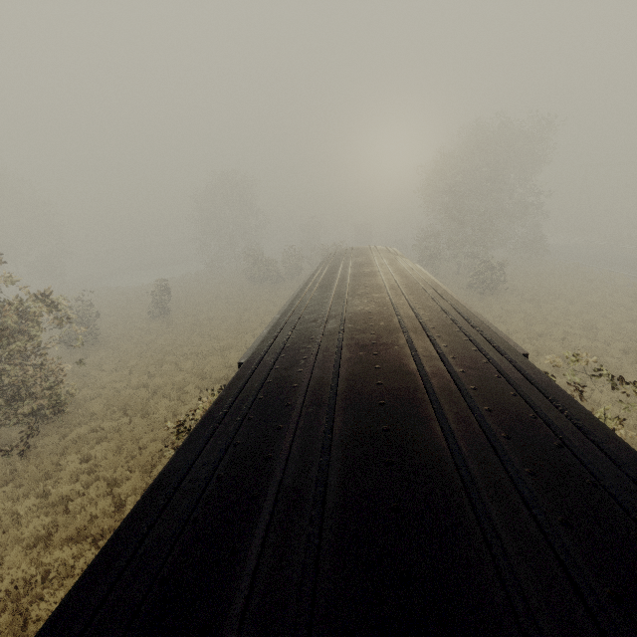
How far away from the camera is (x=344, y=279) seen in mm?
8203

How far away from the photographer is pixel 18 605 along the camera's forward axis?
21.6ft

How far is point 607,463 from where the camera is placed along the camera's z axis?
210cm

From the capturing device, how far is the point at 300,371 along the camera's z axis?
3514 millimetres

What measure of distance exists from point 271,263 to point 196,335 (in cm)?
1709

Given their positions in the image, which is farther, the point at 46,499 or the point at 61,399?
the point at 61,399

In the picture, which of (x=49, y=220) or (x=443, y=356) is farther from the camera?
(x=49, y=220)

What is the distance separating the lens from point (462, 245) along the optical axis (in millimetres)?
29953

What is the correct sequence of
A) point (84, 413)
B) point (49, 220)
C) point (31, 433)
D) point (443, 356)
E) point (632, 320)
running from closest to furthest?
point (443, 356), point (31, 433), point (84, 413), point (632, 320), point (49, 220)

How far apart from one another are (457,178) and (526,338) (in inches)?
732

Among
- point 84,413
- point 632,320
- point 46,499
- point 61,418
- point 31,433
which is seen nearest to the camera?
point 46,499

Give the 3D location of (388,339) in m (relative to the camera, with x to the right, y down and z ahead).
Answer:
(0.88, 0.27, 3.98)

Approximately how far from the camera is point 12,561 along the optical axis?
6.95 meters

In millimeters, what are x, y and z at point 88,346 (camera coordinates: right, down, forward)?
(-15927, 1961, 22016)

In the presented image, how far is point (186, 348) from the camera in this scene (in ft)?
64.2

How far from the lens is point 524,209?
29.0m

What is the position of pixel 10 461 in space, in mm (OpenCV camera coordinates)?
(-10609, 4919, 10969)

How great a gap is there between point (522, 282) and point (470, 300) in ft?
25.7

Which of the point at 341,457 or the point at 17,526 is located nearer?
the point at 341,457

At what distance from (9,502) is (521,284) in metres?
32.8
